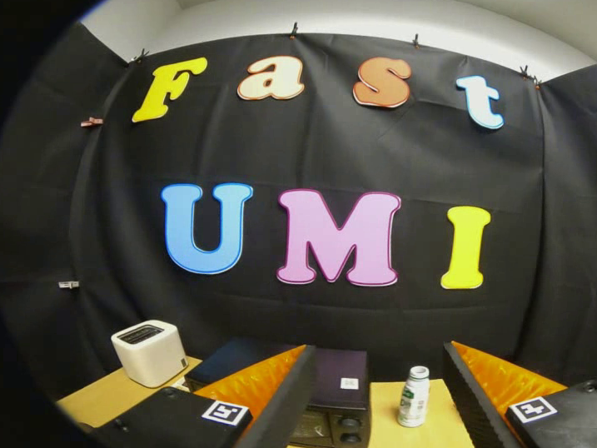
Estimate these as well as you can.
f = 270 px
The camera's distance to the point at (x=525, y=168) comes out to 29.8 inches.
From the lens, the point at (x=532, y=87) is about 31.2 inches away.
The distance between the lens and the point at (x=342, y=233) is 31.4 inches.
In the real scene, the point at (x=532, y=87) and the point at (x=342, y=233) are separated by 49.0 inches, point to point.
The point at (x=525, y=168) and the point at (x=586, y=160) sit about 11.1 inches from each other.
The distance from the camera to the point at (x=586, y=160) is 22.3 inches.
